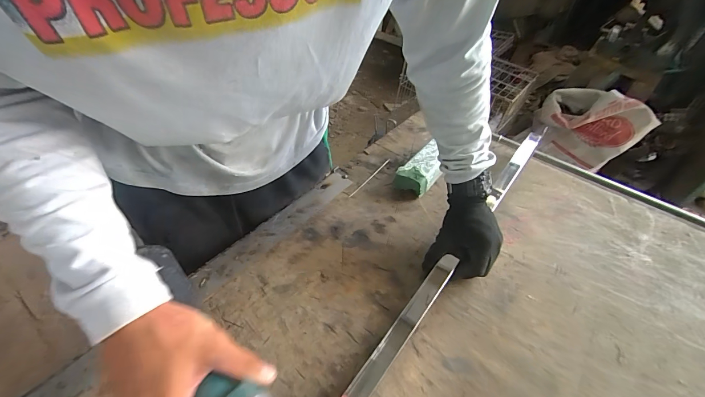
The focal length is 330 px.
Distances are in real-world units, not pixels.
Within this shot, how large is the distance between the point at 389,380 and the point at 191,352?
0.823 feet

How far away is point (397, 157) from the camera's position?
71.4cm

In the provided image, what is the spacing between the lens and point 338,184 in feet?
2.109

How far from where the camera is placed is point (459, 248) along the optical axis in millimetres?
488

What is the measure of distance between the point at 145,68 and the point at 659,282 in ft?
2.432

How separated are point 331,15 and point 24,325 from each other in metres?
1.535

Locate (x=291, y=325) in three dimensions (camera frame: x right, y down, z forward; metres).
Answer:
(-0.083, 0.172, 0.443)

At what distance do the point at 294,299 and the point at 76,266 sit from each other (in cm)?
27.2

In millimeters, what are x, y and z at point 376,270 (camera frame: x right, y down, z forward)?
(38, 111, 507)

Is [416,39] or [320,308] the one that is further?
[320,308]

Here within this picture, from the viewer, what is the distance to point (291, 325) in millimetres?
443

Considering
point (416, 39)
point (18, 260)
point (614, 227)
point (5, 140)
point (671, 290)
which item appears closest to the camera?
point (5, 140)

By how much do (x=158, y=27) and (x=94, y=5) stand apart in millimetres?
33

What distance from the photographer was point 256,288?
480 millimetres

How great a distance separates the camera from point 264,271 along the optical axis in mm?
502

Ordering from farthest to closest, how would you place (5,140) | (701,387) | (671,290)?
1. (671,290)
2. (701,387)
3. (5,140)

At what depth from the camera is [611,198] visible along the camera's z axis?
65.4 centimetres

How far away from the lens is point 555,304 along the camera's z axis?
48.7 cm

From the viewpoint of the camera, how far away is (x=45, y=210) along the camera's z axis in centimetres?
25.4

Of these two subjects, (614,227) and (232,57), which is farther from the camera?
(614,227)

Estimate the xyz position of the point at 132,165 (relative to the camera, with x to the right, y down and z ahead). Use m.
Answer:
(-0.275, -0.042, 0.409)

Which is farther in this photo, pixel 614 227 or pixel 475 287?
pixel 614 227

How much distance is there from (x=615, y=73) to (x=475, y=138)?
5.163 ft
